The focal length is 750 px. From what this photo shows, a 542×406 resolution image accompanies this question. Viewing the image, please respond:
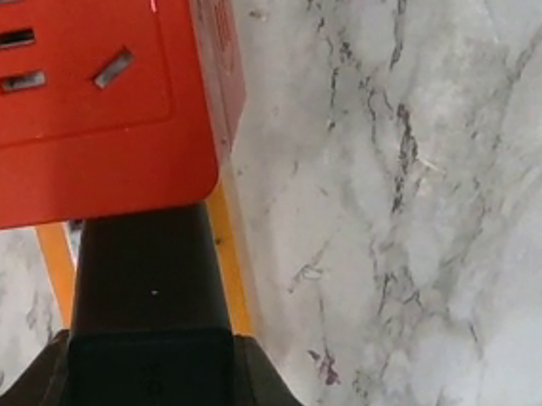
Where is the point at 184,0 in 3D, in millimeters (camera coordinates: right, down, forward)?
(-12, -28, 108)

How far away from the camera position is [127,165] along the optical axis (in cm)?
11.6

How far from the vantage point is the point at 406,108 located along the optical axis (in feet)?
0.681

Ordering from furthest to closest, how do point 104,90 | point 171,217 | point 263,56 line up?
1. point 263,56
2. point 171,217
3. point 104,90

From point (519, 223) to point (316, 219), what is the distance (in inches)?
2.24

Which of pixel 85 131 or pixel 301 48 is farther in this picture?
pixel 301 48

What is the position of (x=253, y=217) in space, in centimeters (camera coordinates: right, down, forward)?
(-0.5, 0.4, 21.8)

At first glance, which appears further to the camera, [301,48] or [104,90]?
[301,48]

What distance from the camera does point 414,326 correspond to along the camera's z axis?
0.231 metres

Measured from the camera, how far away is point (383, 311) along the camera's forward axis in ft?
0.752

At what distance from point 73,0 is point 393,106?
4.61 inches

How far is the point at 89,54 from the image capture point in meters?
0.110

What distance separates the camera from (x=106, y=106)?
0.112 m

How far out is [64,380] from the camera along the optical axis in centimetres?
11.1

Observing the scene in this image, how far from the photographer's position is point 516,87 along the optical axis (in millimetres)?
206

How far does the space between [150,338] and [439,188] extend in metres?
0.123

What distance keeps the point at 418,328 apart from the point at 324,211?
48mm

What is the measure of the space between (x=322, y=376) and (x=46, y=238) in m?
0.100

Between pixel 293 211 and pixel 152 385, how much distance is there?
0.350 feet

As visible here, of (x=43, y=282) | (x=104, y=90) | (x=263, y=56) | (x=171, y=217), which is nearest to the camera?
(x=104, y=90)

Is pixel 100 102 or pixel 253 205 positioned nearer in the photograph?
pixel 100 102

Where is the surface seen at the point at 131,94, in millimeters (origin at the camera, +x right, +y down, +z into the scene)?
(-21, -16, 112)

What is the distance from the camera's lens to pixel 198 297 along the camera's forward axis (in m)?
0.122
